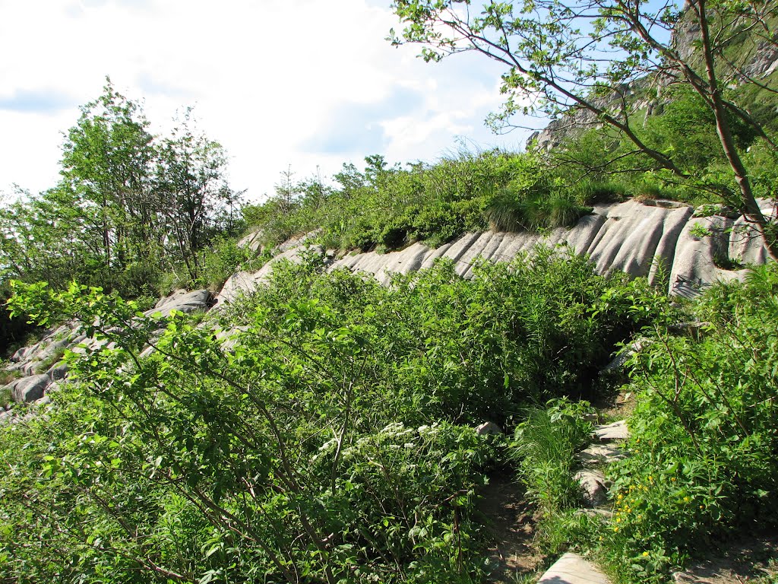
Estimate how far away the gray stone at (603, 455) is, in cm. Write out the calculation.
Edge pixels: (577, 457), (624, 454)
Physical size ≈ 36.9 cm
Apparent size = sqrt((624 - 577)^2 + (457 - 454)^2) = 47 px
Focal length ≈ 490 px
Distance from the camera = focal length * physical size / apparent size = 490 * 36.9 / 47 = 384.7 cm
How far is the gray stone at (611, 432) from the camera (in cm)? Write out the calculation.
Edge pixels: (593, 436), (627, 428)
Physical size ≈ 29.6 cm
Apparent size = sqrt((627 - 593)^2 + (436 - 428)^2) = 35 px
Distance from the camera = focal length * physical size / apparent size = 490 * 29.6 / 35 = 414.4 cm
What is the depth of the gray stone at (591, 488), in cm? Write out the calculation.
Edge pixels: (593, 470), (593, 507)
Physical size ≈ 26.7 cm
Apparent size = 507 - 470 = 37 px
Distance from the camera = focal length * physical size / apparent size = 490 * 26.7 / 37 = 353.6 cm
